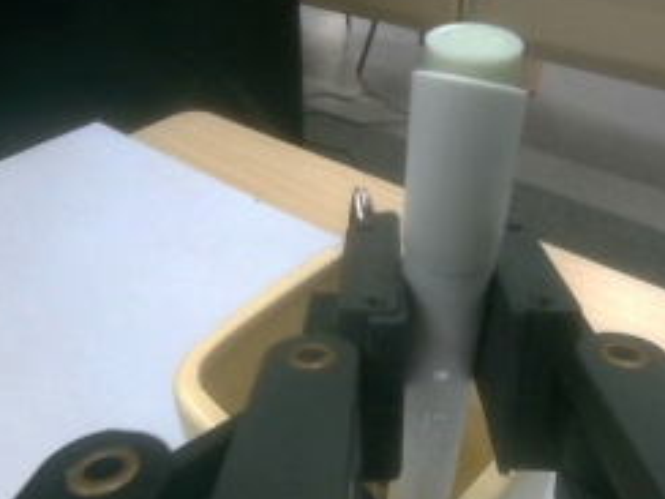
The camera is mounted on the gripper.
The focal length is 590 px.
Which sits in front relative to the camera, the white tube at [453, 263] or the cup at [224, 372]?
the white tube
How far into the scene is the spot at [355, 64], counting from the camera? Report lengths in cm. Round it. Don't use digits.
two hundred thirty-one centimetres
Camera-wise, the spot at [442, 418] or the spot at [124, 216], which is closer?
the spot at [442, 418]
